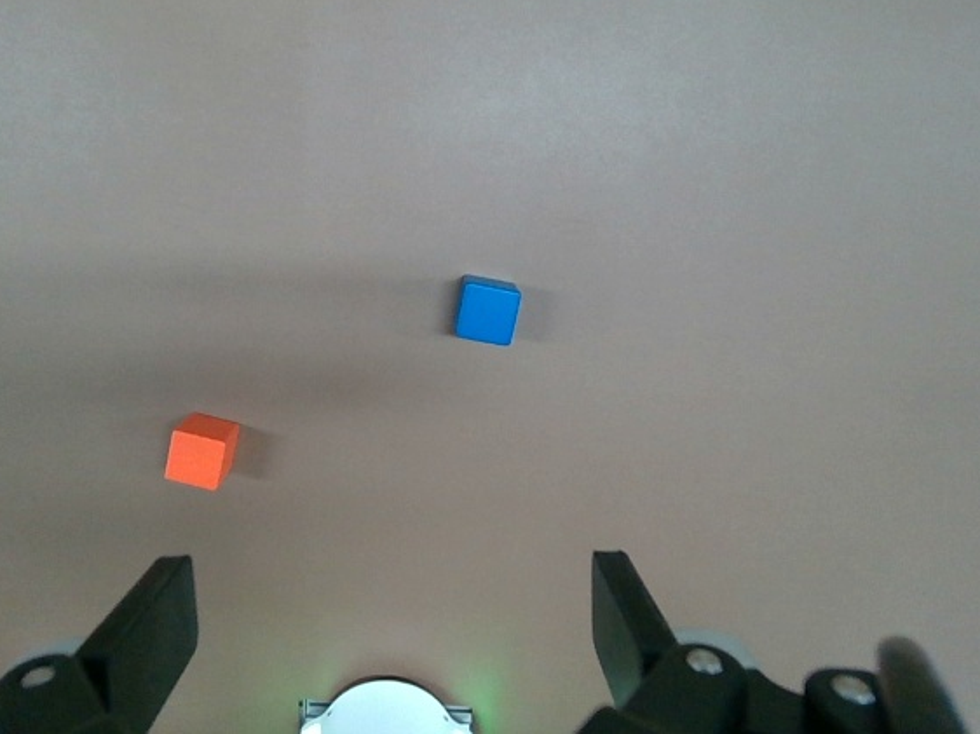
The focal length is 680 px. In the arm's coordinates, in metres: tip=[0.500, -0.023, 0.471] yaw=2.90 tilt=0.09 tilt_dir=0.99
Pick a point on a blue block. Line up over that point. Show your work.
Blue block: pixel (487, 314)
Spot straight below the gripper: (436, 279)
Offset right in the image ≈ 0.045 m
Offset up in the image ≈ -0.025 m
Image right, in the arm's axes = (cos(yaw), sin(yaw)) = (cos(2.90), sin(2.90)) = (-0.971, 0.239)
Image up, in the arm's axes = (-sin(yaw), cos(yaw)) = (-0.239, -0.971)
Move = offset right × image right + offset up × image up = 0.045 × (-0.971, 0.239) + (-0.025) × (-0.239, -0.971) = (-0.038, 0.035) m
New position = tip + move = (0.500, -0.023) + (-0.038, 0.035) = (0.462, 0.012) m
Length of the move = √((-0.038)² + 0.035²) = 0.052 m
Lined up already (within 0.02 m)? 0.052 ≥ 0.02, so no
